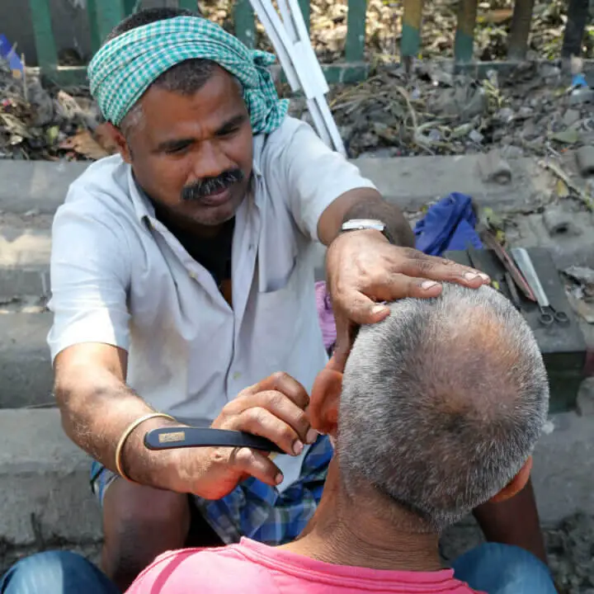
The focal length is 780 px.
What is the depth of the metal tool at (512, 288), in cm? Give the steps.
Edges: (506, 271), (520, 310)
Real span across the view ≈ 15.3 cm
Apparent span = √((520 − 506)² + (310 − 271)²) = 41 px
Distance = focal length × real span / apparent span = 780 × 15.3 / 41 = 291.1 cm
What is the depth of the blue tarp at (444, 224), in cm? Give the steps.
Edges: (414, 230), (477, 218)
Real span across the view ≈ 28.6 cm
Apparent span = √((477 − 414)² + (230 − 218)²) = 64 px
Distance = focal length × real span / apparent span = 780 × 28.6 / 64 = 348.6 cm
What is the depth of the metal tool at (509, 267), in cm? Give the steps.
Edges: (480, 227), (536, 301)
Real span across the view ≈ 34.5 cm
Apparent span = √((536 − 480)² + (301 − 227)²) = 93 px
Distance = focal length × real span / apparent span = 780 × 34.5 / 93 = 289.4 cm
